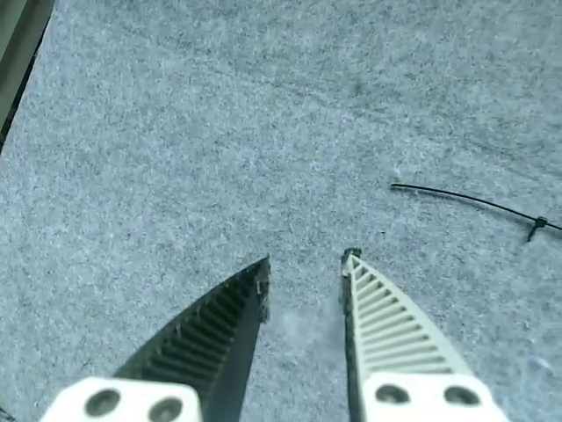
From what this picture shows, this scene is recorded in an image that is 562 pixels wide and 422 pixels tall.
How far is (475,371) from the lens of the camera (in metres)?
0.206

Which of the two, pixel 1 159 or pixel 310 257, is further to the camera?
pixel 1 159

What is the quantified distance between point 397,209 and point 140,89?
199 mm

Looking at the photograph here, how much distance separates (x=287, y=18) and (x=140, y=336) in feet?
0.764

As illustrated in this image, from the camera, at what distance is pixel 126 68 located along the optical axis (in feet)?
0.959

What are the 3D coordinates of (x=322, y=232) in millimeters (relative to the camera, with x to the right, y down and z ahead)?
(25, 13, 237)

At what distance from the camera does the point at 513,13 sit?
0.213m

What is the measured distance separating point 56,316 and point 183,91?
0.626 feet

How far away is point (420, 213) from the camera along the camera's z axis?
220 millimetres

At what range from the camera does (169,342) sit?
93mm

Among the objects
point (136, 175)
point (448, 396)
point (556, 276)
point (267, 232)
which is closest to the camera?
point (448, 396)

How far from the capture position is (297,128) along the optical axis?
0.810ft

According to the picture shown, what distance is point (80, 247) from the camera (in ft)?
0.964

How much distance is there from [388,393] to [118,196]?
255 mm

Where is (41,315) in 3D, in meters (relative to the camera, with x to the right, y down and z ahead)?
(-0.181, 0.079, 0.301)

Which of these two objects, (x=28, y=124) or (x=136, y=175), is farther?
(x=28, y=124)

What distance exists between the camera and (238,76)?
262 millimetres

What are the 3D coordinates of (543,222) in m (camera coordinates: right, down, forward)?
(0.130, 0.006, 0.196)

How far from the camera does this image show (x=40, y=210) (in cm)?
30.9

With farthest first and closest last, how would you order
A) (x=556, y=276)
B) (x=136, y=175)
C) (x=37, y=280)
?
(x=37, y=280)
(x=136, y=175)
(x=556, y=276)

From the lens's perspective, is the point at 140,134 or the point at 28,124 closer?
the point at 140,134

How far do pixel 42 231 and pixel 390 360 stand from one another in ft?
0.994

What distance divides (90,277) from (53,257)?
0.039 metres
